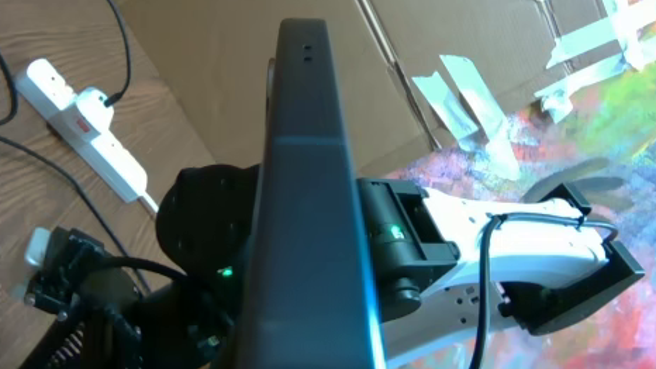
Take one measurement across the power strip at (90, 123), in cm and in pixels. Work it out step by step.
True size: about 20.1 cm
Edge pixels: (32, 63), (147, 182)
Size in pixels = sqrt((147 - 32)^2 + (182 - 63)^2) = 165 px
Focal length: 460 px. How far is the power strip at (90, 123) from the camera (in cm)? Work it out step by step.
Distance = focal length * true size / size in pixels = 460 * 20.1 / 165 = 56.0 cm
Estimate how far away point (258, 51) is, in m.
0.951
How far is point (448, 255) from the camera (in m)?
0.288
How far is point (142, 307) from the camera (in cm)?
28.4
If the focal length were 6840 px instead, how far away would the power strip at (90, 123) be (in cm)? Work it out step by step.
Distance = focal length * true size / size in pixels = 6840 * 20.1 / 165 = 833.2 cm
